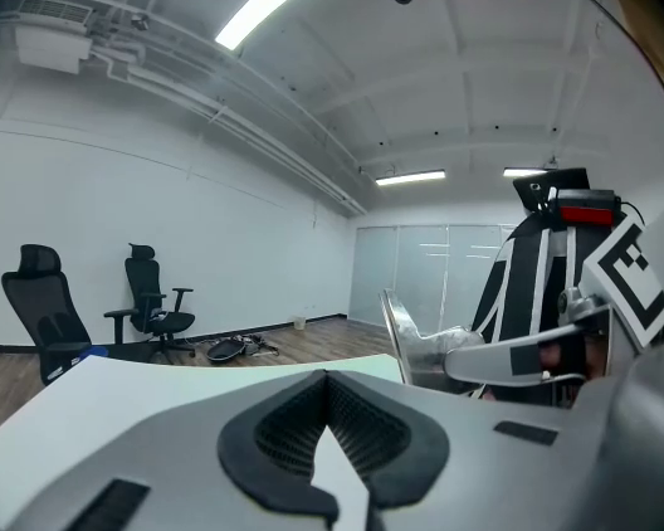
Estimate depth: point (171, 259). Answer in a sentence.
The distance from the camera to point (171, 259) is 178 centimeters.
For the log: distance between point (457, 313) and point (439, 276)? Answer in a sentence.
Between point (457, 313) and point (439, 276), the distance is 86 centimeters.
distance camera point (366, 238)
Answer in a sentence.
Point (366, 238) lies at roughly 478 centimeters from the camera.
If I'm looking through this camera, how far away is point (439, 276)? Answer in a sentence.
The range from the camera to point (439, 276) is 371 centimeters.
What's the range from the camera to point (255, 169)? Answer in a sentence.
The scene depth at point (255, 169) is 267 centimeters.
